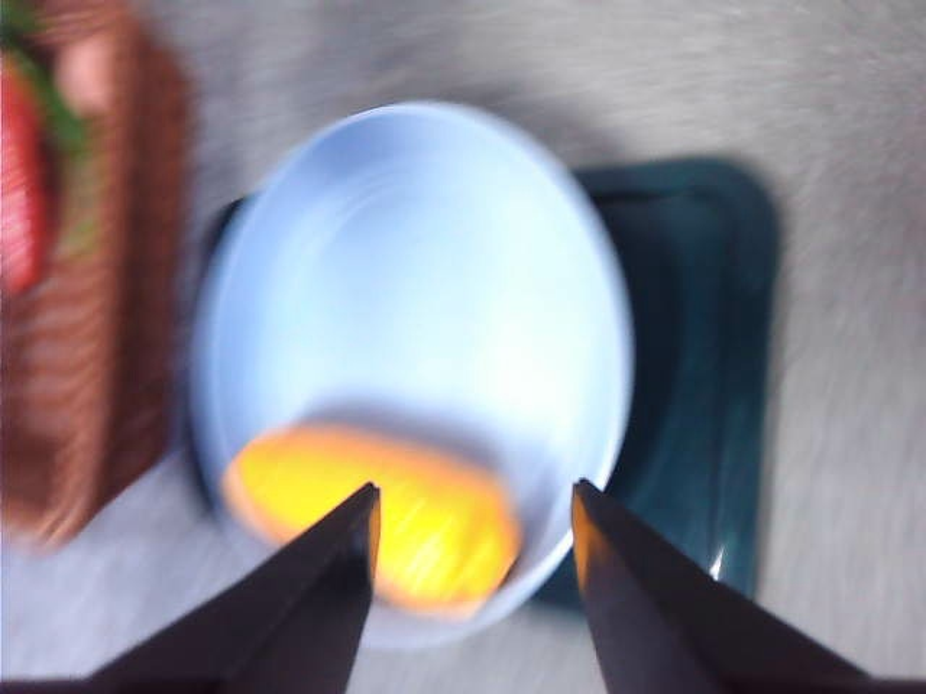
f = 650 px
How far ahead, along the approach direction, is the brown wicker basket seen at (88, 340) from the gripper fingers?
Roughly 0.175 meters.
Horizontal alignment with the brown wicker basket requires moving which way, left or right?
Left, that's it.
